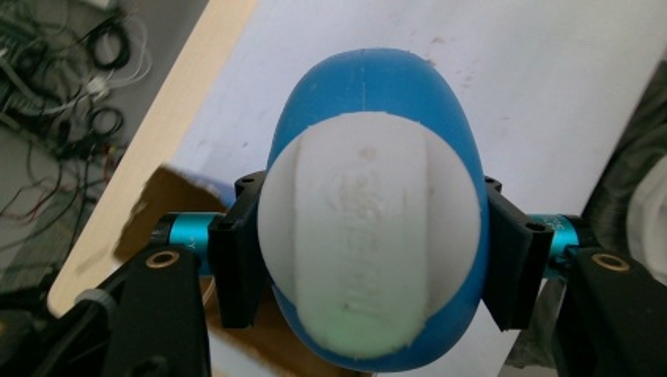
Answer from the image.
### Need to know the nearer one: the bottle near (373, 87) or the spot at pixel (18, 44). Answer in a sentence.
The closer one is the bottle near (373, 87).

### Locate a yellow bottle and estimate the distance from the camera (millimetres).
I can't tell, because I don't see any yellow bottle.

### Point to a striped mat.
I can't tell, because I don't see any striped mat.

